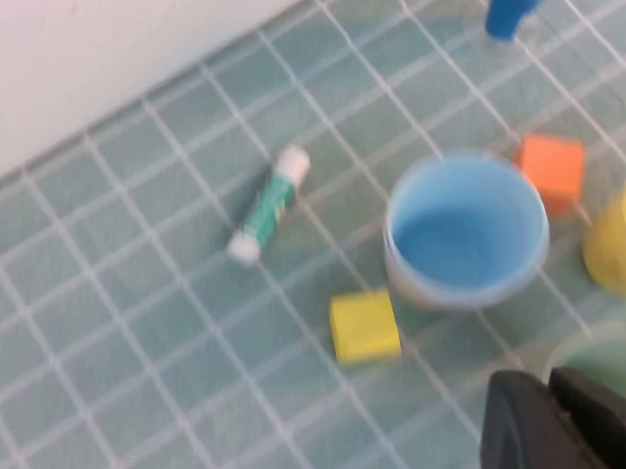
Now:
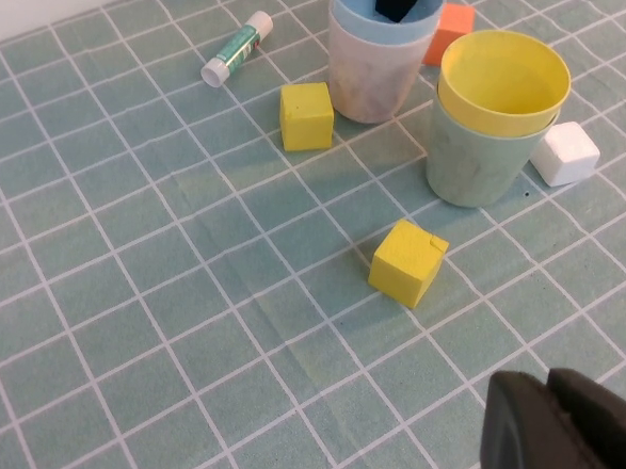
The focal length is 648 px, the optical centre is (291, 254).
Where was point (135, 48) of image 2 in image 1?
[140, 200]
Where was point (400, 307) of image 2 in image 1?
out of view
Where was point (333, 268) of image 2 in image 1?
out of view
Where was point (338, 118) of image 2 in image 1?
[399, 302]
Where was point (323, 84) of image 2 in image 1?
[383, 295]
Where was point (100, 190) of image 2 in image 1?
[123, 435]
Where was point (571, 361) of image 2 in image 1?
out of view
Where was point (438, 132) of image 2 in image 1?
hidden
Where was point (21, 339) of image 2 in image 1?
out of view
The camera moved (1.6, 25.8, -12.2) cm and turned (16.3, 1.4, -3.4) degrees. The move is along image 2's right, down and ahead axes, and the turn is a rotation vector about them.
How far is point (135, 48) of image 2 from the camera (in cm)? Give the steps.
In image 1: (140, 200)
Lens distortion: small
Without the rotation = (140, 200) rotated by (-16.3, -1.4, 3.4) degrees = (119, 377)
Disparity in y = 377 - 48 = 329 px
Pixels from centre = 377 - 254 = 123 px
Depth = (focal length * move down - pixels from centre * move ahead) / disparity = (648 * 25.8 - 123 * (-12.2)) / 329 = (16718.4 - (-1500.6)) / 329 = 18219 / 329 = 55.4 cm
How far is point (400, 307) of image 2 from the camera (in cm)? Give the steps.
In image 1: out of view, so can't triangulate
Depth ~ 42.1 cm
